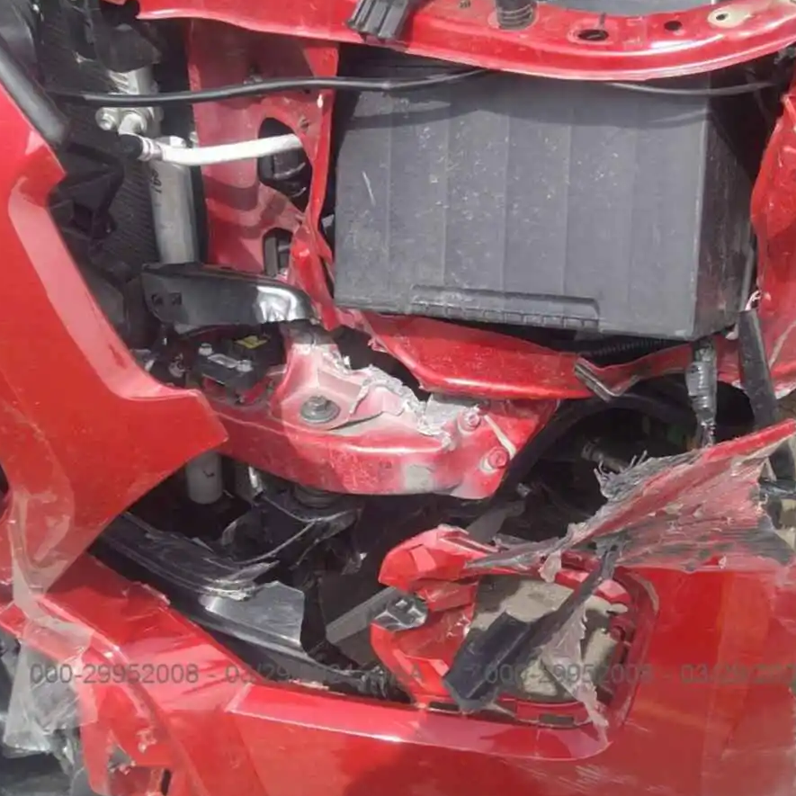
Compute the depth of the torn red body panel near (460, 767) in camera coordinates. Roughly is fine.
124 centimeters
What distance separates the spot at pixel (708, 689) from the camera? Roughly is fine.
121 centimeters
Estimate the distance from the camera to the spot at pixel (217, 44). Roughly is fine.
127 centimeters
Depth estimate for the air filter box near (542, 206), please. Roughly is fine.
117 centimeters
What distance is the black wire near (266, 88) from the camera at? Roughly is fine.
120 centimeters
What distance is the spot at pixel (523, 64) from the camera at? Roughly is fine.
112 centimeters
Can you estimate how far the air filter box near (542, 206) is from the black wire near (266, 88)? Roughly is fine.
22 centimeters
How far away from the viewer does the spot at pixel (644, 41) sit? Roughly is fine.
111 centimeters
